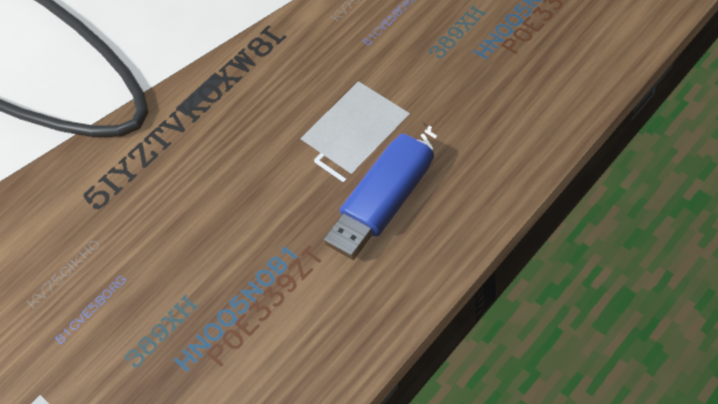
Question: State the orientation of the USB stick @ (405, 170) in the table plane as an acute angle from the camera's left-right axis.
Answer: 55°

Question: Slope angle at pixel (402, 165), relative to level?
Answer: 1°

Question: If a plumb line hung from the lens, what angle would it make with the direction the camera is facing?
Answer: 32°

